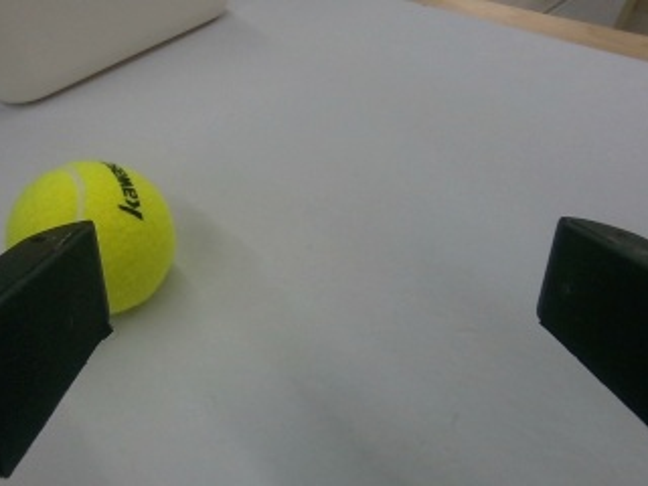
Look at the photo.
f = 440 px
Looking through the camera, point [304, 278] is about twenty-one centimetres away.
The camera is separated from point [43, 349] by seven centimetres.
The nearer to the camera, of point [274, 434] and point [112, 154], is point [274, 434].
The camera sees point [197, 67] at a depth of thirty-six centimetres.
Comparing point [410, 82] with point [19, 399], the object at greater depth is point [410, 82].
